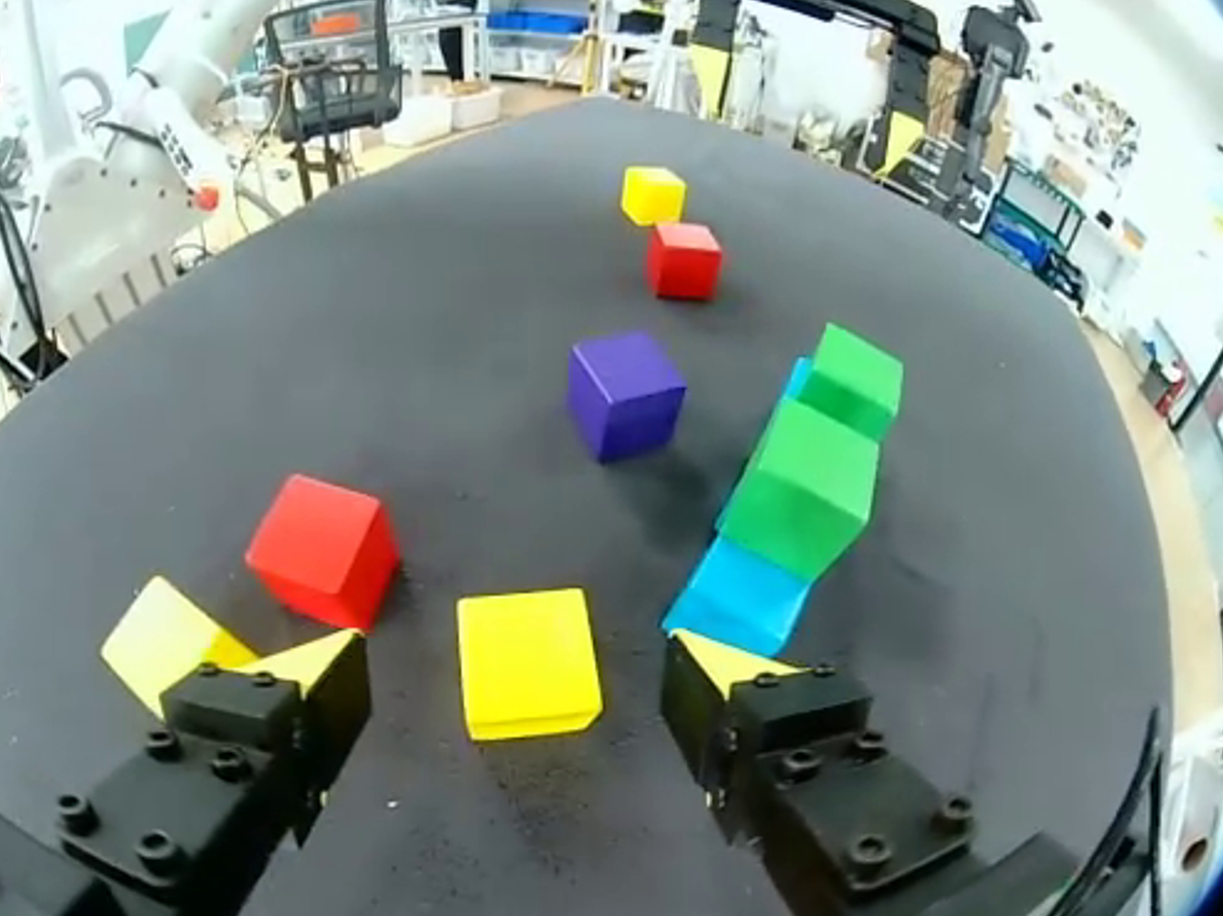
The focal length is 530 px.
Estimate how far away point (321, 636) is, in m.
0.138
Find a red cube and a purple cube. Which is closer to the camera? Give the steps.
Red cube: at (685, 256), depth: about 23.7 cm
Purple cube: at (626, 388), depth: about 16.6 cm
Compare the depths: 16.6 < 23.7
Closer: purple cube
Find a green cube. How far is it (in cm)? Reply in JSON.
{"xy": [797, 507], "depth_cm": 11.0}
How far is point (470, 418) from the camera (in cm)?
19.6
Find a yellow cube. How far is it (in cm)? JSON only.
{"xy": [527, 654], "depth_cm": 11.0}
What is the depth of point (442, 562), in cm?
15.7
